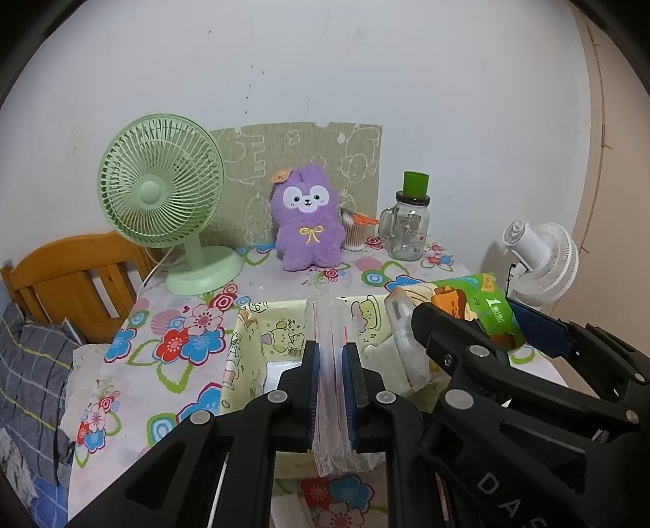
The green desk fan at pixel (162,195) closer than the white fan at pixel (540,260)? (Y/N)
Y

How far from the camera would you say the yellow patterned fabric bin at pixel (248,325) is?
23.8 centimeters

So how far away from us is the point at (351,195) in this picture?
56.9 centimeters

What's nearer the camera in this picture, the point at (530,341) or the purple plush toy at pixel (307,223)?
the point at (530,341)

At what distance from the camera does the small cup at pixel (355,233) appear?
53.6 centimeters

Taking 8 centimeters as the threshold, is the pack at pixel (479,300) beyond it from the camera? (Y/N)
Y

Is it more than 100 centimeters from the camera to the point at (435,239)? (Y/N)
N

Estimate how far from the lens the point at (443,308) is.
11.1 centimeters

